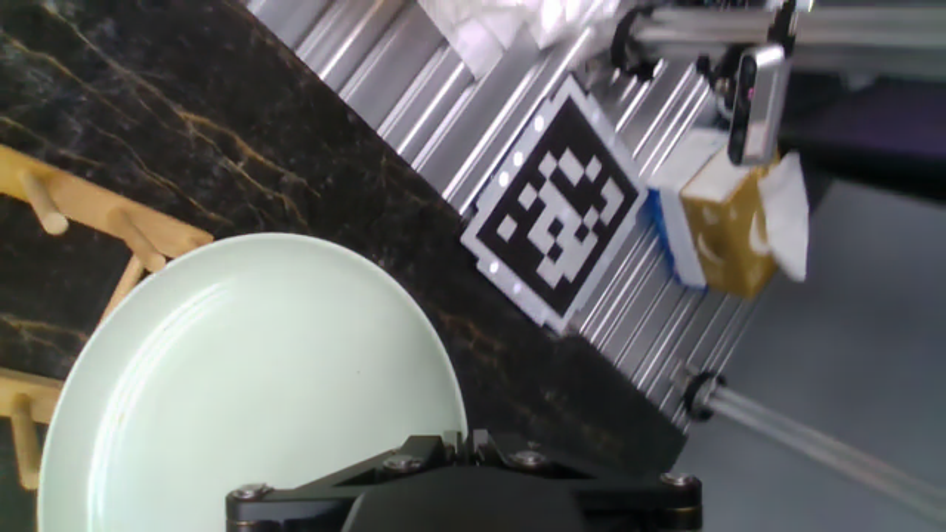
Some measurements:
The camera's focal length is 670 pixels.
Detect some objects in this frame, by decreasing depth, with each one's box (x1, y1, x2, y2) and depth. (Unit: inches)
1. yellow tissue box: [680, 149, 777, 299]; 24.6 in
2. black and white fiducial marker board: [461, 77, 646, 332]; 23.8 in
3. small silver camera: [727, 44, 791, 166]; 16.7 in
4. wooden dish rack: [0, 145, 213, 491]; 13.9 in

